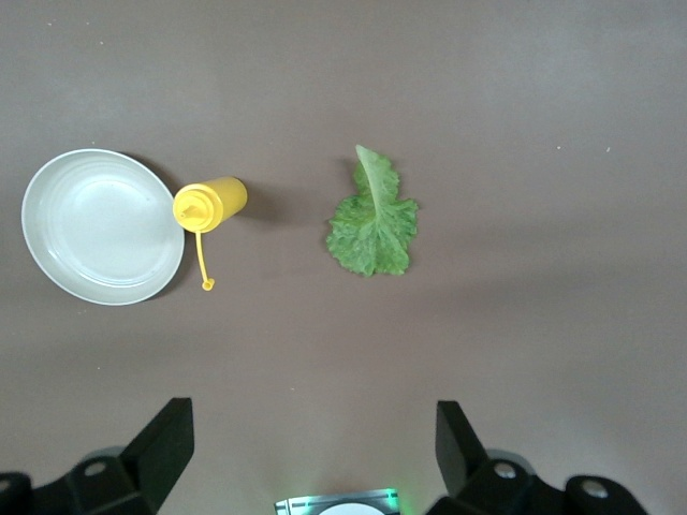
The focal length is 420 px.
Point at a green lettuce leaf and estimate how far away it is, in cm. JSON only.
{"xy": [373, 224], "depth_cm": 52.2}
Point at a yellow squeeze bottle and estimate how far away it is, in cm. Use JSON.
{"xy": [204, 204], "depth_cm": 38.3}
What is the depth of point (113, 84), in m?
0.492
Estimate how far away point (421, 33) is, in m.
0.486
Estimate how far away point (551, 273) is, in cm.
56.9
